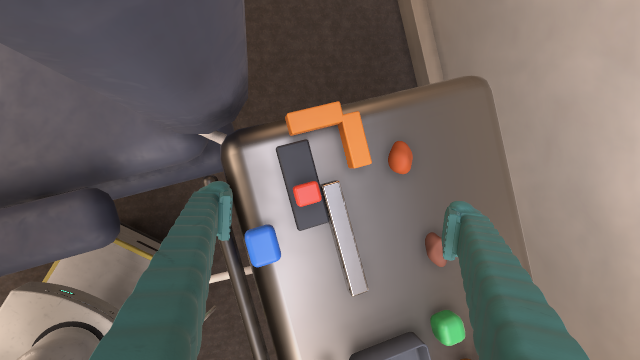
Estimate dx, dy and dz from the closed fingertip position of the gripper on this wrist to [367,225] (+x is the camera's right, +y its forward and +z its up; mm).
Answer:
(62, 223, -41)

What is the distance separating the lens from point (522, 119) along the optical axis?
123.5 centimetres

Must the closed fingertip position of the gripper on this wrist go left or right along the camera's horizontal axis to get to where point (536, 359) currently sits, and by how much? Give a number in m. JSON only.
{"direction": "right", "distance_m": 0.043}

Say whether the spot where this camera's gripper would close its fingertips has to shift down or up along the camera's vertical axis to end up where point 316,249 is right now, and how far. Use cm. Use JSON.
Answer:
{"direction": "down", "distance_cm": 7.6}

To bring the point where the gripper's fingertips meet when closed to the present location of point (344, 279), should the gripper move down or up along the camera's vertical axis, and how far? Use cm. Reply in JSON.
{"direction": "down", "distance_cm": 12.5}

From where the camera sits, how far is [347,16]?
1.637 m

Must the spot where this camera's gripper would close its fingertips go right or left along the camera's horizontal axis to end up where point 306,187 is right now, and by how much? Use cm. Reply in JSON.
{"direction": "left", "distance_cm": 3.4}

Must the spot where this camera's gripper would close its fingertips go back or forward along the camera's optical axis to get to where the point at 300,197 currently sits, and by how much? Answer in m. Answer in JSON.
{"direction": "forward", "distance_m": 0.150}

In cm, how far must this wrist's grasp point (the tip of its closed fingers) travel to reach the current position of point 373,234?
24.3

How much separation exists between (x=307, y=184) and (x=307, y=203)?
0.088 feet

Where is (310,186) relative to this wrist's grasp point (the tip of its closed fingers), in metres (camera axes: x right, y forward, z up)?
(-0.029, 0.153, 0.024)

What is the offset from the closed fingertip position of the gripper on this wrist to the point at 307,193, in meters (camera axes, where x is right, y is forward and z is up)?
(-0.033, 0.152, 0.014)

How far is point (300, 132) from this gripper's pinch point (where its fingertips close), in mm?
194

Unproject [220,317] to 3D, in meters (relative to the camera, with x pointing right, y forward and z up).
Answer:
(-0.477, 1.549, -0.659)

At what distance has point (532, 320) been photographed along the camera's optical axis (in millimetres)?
107

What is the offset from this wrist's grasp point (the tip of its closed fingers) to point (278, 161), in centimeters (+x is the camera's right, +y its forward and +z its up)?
(-7.9, 19.2, 6.1)

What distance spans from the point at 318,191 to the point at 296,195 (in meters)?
0.032

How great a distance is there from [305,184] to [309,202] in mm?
26

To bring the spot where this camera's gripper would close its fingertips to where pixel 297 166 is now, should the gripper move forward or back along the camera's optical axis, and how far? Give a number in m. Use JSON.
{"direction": "forward", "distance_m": 0.174}

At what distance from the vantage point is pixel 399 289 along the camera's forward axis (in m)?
0.538
